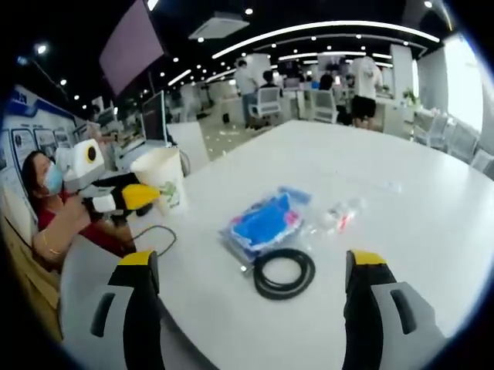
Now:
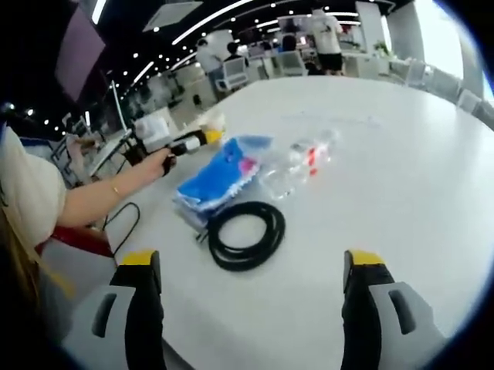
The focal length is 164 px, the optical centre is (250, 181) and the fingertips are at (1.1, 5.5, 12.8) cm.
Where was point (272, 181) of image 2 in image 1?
[311, 236]
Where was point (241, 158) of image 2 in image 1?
[287, 211]
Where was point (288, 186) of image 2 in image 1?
[322, 242]
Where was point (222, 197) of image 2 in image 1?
[270, 242]
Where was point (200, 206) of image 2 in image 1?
[252, 247]
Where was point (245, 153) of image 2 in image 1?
[291, 207]
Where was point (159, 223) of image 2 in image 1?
[202, 249]
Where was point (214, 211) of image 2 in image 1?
[261, 252]
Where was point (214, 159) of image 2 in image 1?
[266, 208]
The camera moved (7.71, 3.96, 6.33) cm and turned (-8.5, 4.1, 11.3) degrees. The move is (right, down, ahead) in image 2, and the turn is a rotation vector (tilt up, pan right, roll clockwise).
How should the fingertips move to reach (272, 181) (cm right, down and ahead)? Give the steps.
In image 1: (311, 236)
Lens distortion: too large to triangulate
Depth ≈ 26.0 cm
Right of the camera ≈ 3.6 cm
Down from the camera ≈ -0.1 cm
From the fingertips = (right, down, depth) - fingertips = (3.6, -0.1, 26.0) - (1.1, 5.5, 12.8) = (2.5, -5.6, 13.2) cm
Would the fingertips close on that exact spot? no
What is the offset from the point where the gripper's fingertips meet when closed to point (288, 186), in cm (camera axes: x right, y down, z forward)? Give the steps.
In image 1: (322, 242)
Lens distortion: too large to triangulate
Depth ≈ 24.9 cm
Right of the camera = (x - centre x) · depth / focal length = (288 - 250) · 24.9 / 164 = 5.8 cm
Down from the camera = (y - centre y) · depth / focal length = (186 - 181) · 24.9 / 164 = 0.8 cm
From the fingertips = (right, down, depth) - fingertips = (5.8, 0.8, 24.9) - (1.1, 5.5, 12.8) = (4.7, -4.7, 12.1) cm
Would the fingertips close on that exact spot? no
